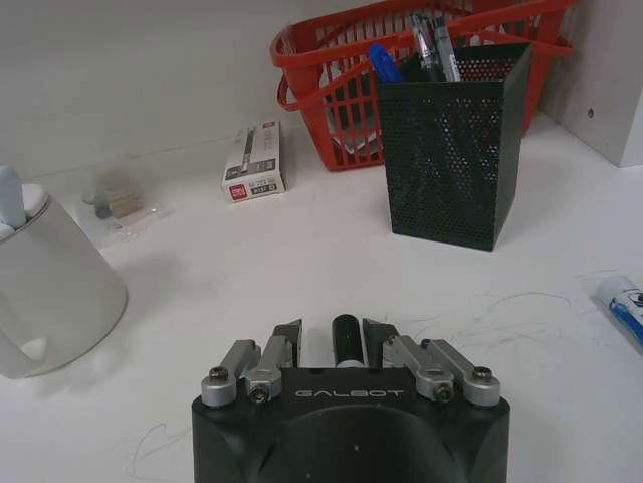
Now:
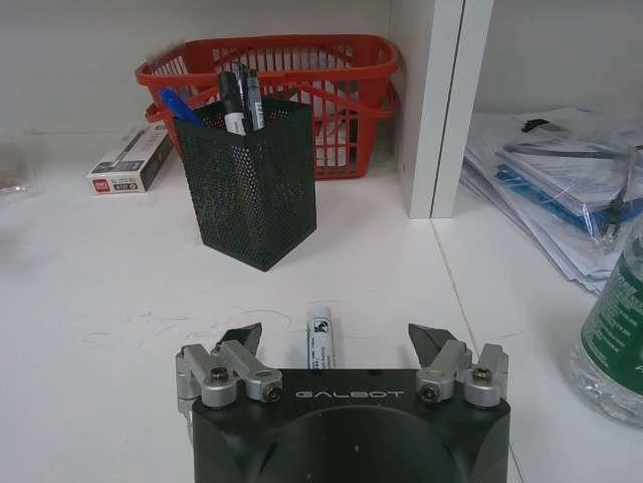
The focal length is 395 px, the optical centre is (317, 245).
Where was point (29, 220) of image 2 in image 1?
[177, 241]
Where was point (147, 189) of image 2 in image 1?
[286, 188]
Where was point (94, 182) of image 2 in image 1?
[231, 189]
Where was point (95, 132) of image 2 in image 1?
[191, 144]
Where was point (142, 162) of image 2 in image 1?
[274, 160]
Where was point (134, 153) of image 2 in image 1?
[258, 154]
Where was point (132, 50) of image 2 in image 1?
[226, 48]
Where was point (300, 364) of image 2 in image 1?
[627, 351]
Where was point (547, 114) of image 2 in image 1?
out of view
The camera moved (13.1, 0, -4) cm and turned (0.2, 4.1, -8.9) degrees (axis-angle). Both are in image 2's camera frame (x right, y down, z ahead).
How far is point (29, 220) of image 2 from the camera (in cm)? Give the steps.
Same point in image 1: (177, 241)
Lens distortion: small
Corrected for the turn = (177, 241) rotated by (-0.2, -4.1, 8.9) degrees = (147, 218)
Shift in x = 147 - 29 = 118 px
Pixels from centre = 147 - 317 = -170 px
Depth = (focal length * move right - pixels from centre * move ahead) / shift = (395 * 13.1 - (-170) * (-4)) / 118 = (5174.5 - 680) / 118 = 4494.5 / 118 = 38.1 cm
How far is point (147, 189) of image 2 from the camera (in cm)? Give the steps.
Same point in image 1: (286, 188)
Lens distortion: small
Corrected for the turn = (286, 188) rotated by (-0.2, -4.1, 8.9) degrees = (267, 183)
Shift in x = 267 - 147 = 120 px
Pixels from centre = 267 - 317 = -50 px
Depth = (focal length * move right - pixels from centre * move ahead) / shift = (395 * 13.1 - (-50) * (-4)) / 120 = (5174.5 - 200) / 120 = 4974.5 / 120 = 41.5 cm
